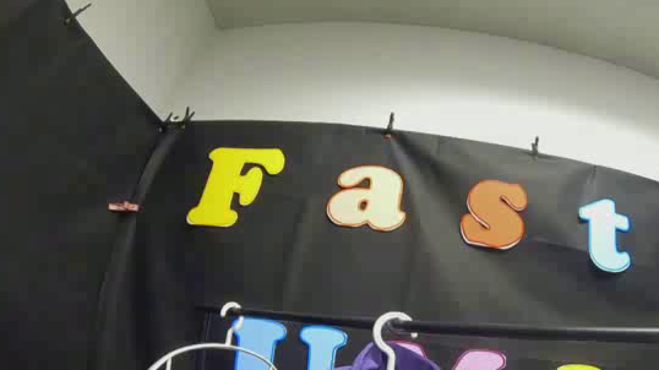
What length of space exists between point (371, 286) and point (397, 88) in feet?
3.472

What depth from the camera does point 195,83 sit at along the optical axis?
1880mm

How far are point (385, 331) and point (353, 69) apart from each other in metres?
1.551

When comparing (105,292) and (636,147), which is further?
(636,147)

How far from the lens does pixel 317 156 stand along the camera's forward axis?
4.061 ft

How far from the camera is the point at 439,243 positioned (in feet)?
3.412

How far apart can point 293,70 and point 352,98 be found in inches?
14.71

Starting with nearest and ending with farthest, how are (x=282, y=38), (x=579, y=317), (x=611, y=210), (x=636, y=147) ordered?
(x=579, y=317)
(x=611, y=210)
(x=636, y=147)
(x=282, y=38)

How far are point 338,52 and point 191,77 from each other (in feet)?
2.448

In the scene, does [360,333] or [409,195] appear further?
[409,195]

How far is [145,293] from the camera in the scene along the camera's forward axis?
1066 mm

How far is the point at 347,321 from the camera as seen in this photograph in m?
0.516

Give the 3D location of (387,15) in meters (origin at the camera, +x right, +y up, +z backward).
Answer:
(0.226, 1.046, -1.931)

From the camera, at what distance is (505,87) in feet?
5.429

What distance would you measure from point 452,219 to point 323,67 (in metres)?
1.119

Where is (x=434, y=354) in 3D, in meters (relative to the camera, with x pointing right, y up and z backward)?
(0.255, -0.485, -0.881)

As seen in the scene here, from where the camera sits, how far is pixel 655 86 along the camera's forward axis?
65.10 inches

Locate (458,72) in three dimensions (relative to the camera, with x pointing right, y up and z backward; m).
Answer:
(0.549, 0.620, -1.720)

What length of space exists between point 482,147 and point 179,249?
0.997 meters

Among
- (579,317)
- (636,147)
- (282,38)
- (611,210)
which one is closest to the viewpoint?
(579,317)

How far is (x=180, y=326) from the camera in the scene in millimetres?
1015

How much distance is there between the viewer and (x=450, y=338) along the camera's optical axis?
2.940ft

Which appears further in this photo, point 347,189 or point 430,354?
point 347,189
